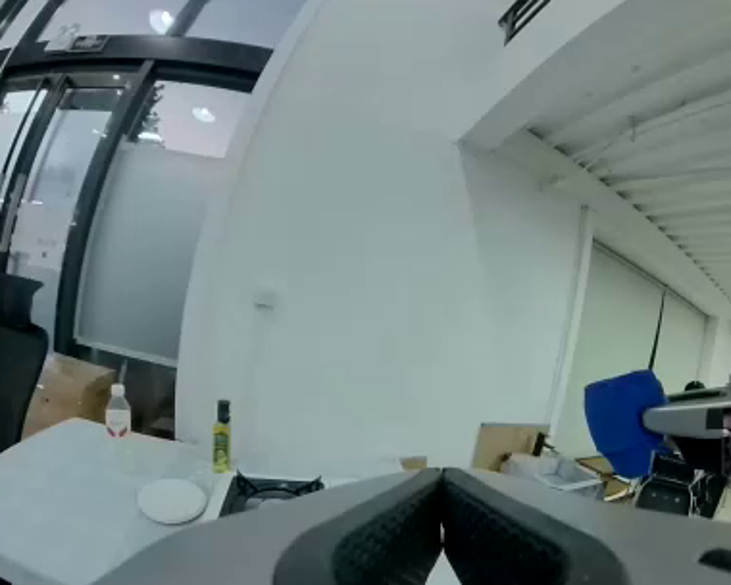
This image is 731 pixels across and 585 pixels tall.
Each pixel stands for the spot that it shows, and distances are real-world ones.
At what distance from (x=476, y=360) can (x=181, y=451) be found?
149.3 centimetres

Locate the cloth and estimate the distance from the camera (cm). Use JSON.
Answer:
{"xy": [626, 414], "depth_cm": 19.0}

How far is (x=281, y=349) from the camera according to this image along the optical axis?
56.38 inches

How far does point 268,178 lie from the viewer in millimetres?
1455

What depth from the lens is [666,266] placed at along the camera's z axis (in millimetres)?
1984

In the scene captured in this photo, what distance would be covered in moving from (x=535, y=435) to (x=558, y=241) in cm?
143.8

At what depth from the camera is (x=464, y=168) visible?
1.643 m

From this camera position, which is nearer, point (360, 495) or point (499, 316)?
point (360, 495)

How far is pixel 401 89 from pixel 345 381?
1.707 m

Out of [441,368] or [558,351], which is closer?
[441,368]

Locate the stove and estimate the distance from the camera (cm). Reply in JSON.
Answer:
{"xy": [274, 491], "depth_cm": 56.4}

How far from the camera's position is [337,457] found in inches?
56.75

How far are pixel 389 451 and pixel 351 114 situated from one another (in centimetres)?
188.8

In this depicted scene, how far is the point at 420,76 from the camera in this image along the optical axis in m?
1.615

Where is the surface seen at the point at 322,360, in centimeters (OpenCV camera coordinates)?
(-22.5, 34.0, 146.1)

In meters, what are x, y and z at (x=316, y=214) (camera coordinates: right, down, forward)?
(-0.251, -0.391, 1.487)

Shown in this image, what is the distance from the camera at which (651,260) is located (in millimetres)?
1985

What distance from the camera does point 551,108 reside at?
139.6 centimetres

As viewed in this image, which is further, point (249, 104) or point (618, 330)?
point (618, 330)
